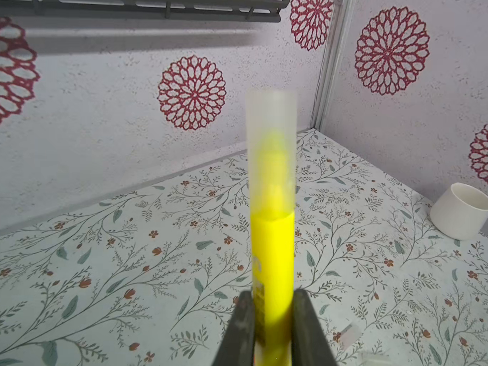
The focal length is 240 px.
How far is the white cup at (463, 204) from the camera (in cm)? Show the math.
Actual size ≈ 11.7 cm
Endpoints: (446, 235), (474, 187)
Size in the image = sqrt((474 - 446)^2 + (235 - 187)^2) = 56 px
Distance = focal length * actual size / size in the image = 240 * 11.7 / 56 = 50.1 cm
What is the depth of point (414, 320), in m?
0.386
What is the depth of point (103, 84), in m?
0.453
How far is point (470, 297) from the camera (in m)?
0.427
